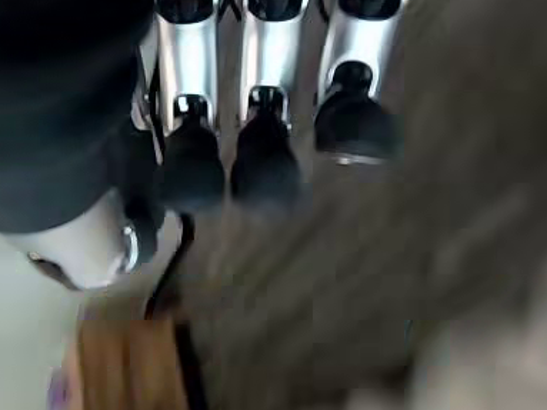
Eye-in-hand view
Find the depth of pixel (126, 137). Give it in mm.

98 millimetres

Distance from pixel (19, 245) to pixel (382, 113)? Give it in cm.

9.2 centimetres

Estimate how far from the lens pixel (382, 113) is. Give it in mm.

120 millimetres

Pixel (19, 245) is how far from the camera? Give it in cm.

8.7 centimetres

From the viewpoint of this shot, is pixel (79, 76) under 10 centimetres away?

yes

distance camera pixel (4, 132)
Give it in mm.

60 millimetres

